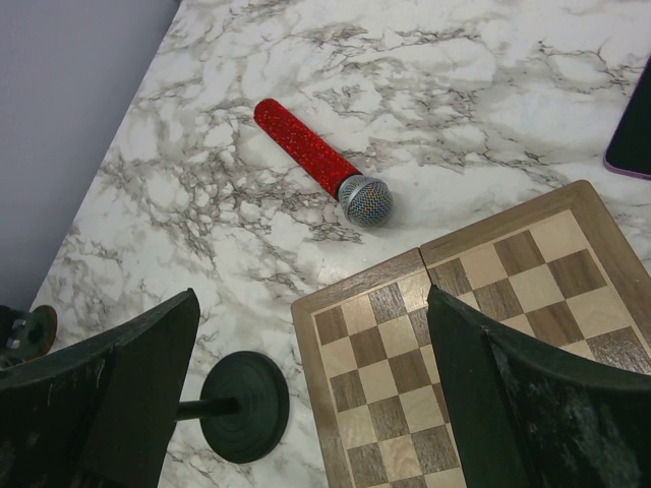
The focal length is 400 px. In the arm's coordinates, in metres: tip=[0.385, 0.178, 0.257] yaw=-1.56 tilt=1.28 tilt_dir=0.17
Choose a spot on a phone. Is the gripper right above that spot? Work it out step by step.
Phone: pixel (627, 157)
Going straight down, the gripper lands at: (447, 355)
Gap right in the image ≈ 0.164 m
Gap up in the image ≈ 0.144 m
Image right, in the arm's axes = (cos(yaw), sin(yaw)) = (cos(-1.56), sin(-1.56)) = (0.011, -1.000)
Image up, in the arm's axes = (-sin(yaw), cos(yaw)) = (1.000, 0.011)
Move = gap right × image right + gap up × image up = 0.164 × (0.011, -1.000) + 0.144 × (1.000, 0.011) = (0.146, -0.162) m
Target = tip + move = (0.385, 0.178) + (0.146, -0.162) = (0.531, 0.016) m
Length of the move = √(0.146² + (-0.162)²) = 0.218 m
Lined up (within 0.02 m)? 0.218 ≥ 0.02, so no
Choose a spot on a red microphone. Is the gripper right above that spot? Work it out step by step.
Red microphone: pixel (364, 197)
Going straight down, the gripper lands at: (447, 355)
Gap right in the image ≈ -0.049 m
Gap up in the image ≈ 0.142 m
Image right, in the arm's axes = (cos(yaw), sin(yaw)) = (cos(-1.56), sin(-1.56)) = (0.011, -1.000)
Image up, in the arm's axes = (-sin(yaw), cos(yaw)) = (1.000, 0.011)
Move = gap right × image right + gap up × image up = -0.049 × (0.011, -1.000) + 0.142 × (1.000, 0.011) = (0.141, 0.051) m
Target = tip + move = (0.385, 0.178) + (0.141, 0.051) = (0.526, 0.229) m
Length of the move = √(0.141² + 0.051²) = 0.150 m
Lined up (within 0.02 m)? 0.150 ≥ 0.02, so no
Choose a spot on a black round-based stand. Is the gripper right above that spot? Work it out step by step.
Black round-based stand: pixel (242, 407)
Going straight down, the gripper lands at: (447, 355)
Gap right in the image ≈ -0.206 m
Gap up in the image ≈ -0.042 m
Image right, in the arm's axes = (cos(yaw), sin(yaw)) = (cos(-1.56), sin(-1.56)) = (0.011, -1.000)
Image up, in the arm's axes = (-sin(yaw), cos(yaw)) = (1.000, 0.011)
Move = gap right × image right + gap up × image up = -0.206 × (0.011, -1.000) + (-0.042) × (1.000, 0.011) = (-0.044, 0.206) m
Target = tip + move = (0.385, 0.178) + (-0.044, 0.206) = (0.341, 0.384) m
Length of the move = √((-0.044)² + 0.206²) = 0.211 m
Lined up (within 0.02 m)? 0.211 ≥ 0.02, so no
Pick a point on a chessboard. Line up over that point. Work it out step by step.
Chessboard: pixel (547, 266)
Going straight down, the gripper lands at: (447, 355)
Gap right in the image ≈ 0.090 m
Gap up in the image ≈ 0.059 m
Image right, in the arm's axes = (cos(yaw), sin(yaw)) = (cos(-1.56), sin(-1.56)) = (0.011, -1.000)
Image up, in the arm's axes = (-sin(yaw), cos(yaw)) = (1.000, 0.011)
Move = gap right × image right + gap up × image up = 0.090 × (0.011, -1.000) + 0.059 × (1.000, 0.011) = (0.060, -0.089) m
Target = tip + move = (0.385, 0.178) + (0.060, -0.089) = (0.445, 0.089) m
Length of the move = √(0.060² + (-0.089)²) = 0.107 m
Already lined up (within 0.02 m)? 0.107 ≥ 0.02, so no
